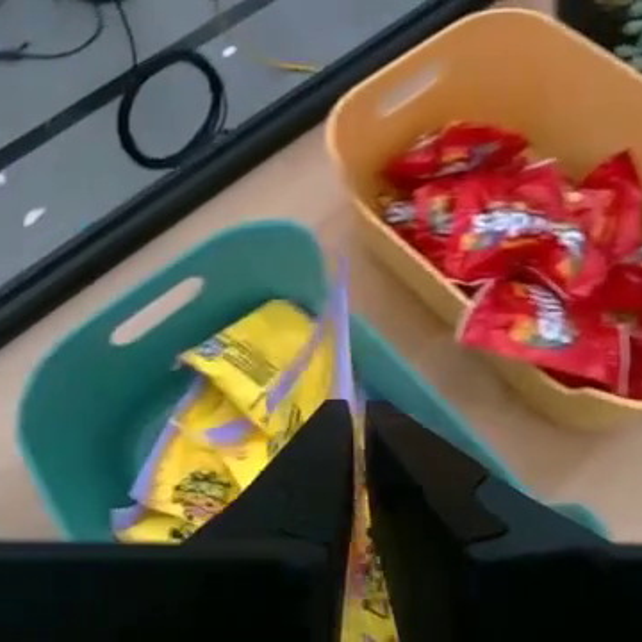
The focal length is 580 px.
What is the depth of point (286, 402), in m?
0.248
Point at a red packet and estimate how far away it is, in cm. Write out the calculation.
Location: (516, 323)
Opposite edges: (472, 306), (617, 349)
Size in pixels = √((617 - 472)² + (349 - 306)²) = 151 px
Actual size ≈ 6.2 cm
Distance from the camera = focal length · actual size / size in pixels = 580 · 6.2 / 151 = 23.8 cm
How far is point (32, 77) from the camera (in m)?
1.676
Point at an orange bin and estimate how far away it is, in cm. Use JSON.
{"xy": [509, 72], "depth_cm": 32.3}
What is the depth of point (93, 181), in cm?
148.1
